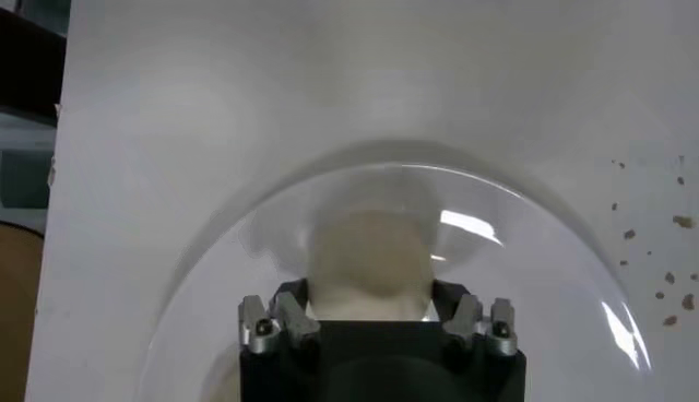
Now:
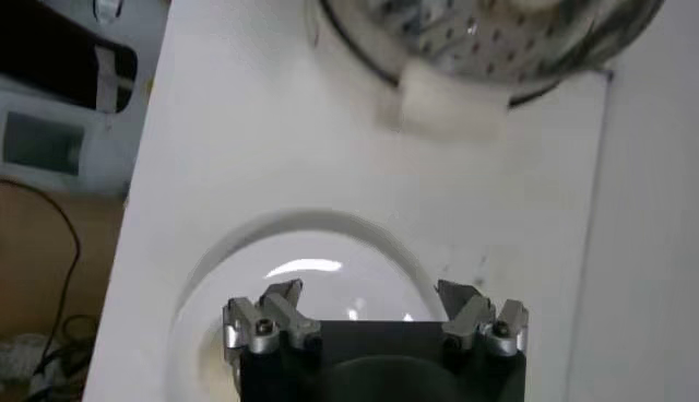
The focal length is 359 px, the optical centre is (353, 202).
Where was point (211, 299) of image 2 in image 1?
[206, 322]
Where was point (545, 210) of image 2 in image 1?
out of view
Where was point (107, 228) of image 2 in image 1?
hidden
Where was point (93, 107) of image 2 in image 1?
hidden
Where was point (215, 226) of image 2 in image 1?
[201, 196]
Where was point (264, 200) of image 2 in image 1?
[277, 139]
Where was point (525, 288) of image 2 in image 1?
out of view
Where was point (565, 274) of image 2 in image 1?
out of view
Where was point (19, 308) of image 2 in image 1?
hidden
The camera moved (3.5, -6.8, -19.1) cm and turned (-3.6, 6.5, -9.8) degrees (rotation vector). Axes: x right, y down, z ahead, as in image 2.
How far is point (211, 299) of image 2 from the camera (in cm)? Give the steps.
In image 1: (206, 322)
Lens distortion: small
With the camera's turn undone = (206, 322) rotated by (3.6, -6.5, 9.8) degrees = (142, 272)
Parallax in x = 142 - 211 = -69 px
Pixels from centre = 142 - 353 = -211 px
Depth = (focal length * move right - pixels from centre * move ahead) / parallax = (359 * 3.5 - (-211) * (-19.1)) / (-69) = (1256.5 - 4030.1) / (-69) = -2773.6 / (-69) = 40.2 cm
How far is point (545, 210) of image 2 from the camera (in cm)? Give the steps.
In image 1: out of view, so can't triangulate
Depth: about 49.1 cm
